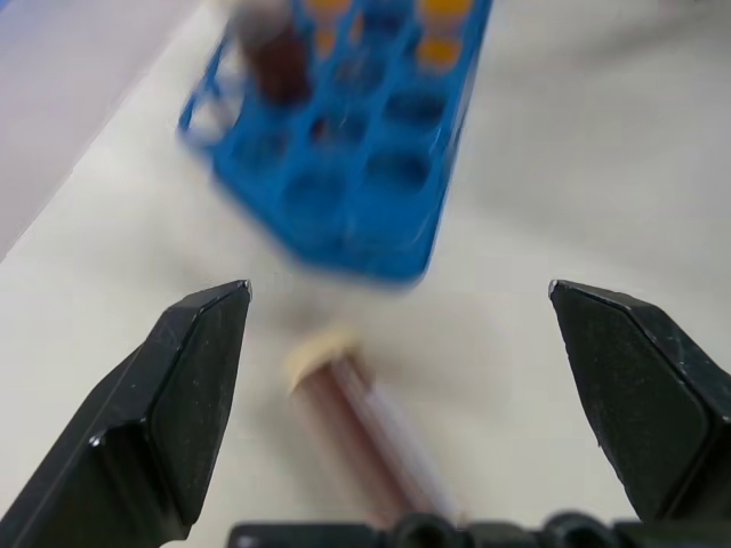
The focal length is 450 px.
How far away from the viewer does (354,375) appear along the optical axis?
7.27 inches

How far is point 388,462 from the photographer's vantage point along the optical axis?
172 millimetres

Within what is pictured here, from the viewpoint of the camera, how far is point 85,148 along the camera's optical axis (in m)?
0.290

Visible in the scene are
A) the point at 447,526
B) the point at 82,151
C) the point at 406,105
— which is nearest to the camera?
the point at 447,526

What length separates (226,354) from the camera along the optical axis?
0.289 ft

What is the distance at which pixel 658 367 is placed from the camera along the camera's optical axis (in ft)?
0.225

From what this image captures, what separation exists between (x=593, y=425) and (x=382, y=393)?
115 mm

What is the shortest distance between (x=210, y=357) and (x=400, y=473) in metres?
0.119

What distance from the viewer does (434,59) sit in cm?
21.8

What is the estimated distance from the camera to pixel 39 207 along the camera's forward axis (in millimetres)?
273

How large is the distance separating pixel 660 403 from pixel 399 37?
204 millimetres

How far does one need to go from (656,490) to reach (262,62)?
7.21 inches

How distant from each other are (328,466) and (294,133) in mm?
144

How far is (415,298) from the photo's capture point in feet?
0.693

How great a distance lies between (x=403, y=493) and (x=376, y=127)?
0.493 feet

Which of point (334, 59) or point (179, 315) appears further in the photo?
point (334, 59)

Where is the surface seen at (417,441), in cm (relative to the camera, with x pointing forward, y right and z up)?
(18.3, 2.1, -6.7)

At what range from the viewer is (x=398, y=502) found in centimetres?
16.4

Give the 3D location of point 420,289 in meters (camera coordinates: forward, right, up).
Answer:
(0.213, 0.026, -0.007)

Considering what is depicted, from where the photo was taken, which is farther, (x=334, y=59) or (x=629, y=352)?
(x=334, y=59)

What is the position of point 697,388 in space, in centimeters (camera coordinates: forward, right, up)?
(6.2, 4.7, -1.6)

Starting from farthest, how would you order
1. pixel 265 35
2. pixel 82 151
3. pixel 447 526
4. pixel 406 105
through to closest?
1. pixel 82 151
2. pixel 406 105
3. pixel 265 35
4. pixel 447 526
